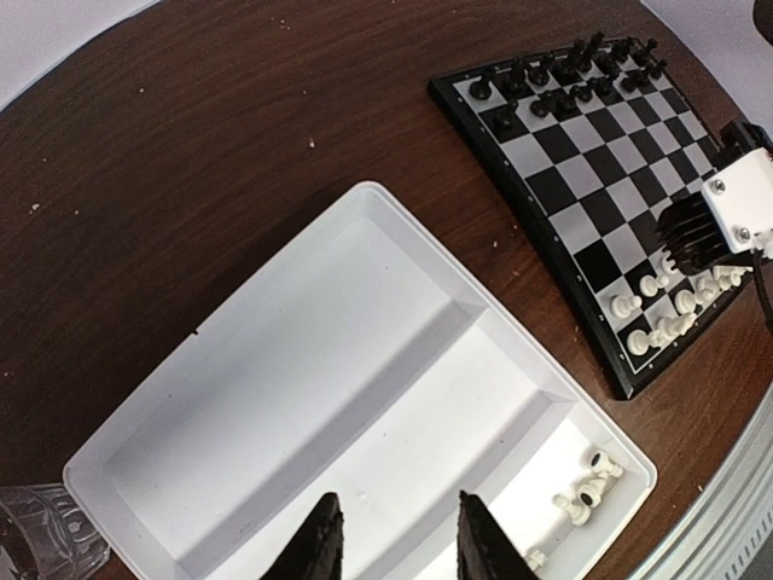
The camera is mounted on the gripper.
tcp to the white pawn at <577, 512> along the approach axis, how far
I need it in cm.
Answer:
approximately 8.7 centimetres
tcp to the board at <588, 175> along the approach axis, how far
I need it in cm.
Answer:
approximately 23.5 centimetres
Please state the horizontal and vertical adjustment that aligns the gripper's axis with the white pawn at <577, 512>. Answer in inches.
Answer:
4.6 inches to the right, then 5.3 inches down
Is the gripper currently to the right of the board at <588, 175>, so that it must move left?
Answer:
no
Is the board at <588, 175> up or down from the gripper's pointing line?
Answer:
up
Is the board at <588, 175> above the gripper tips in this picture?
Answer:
yes
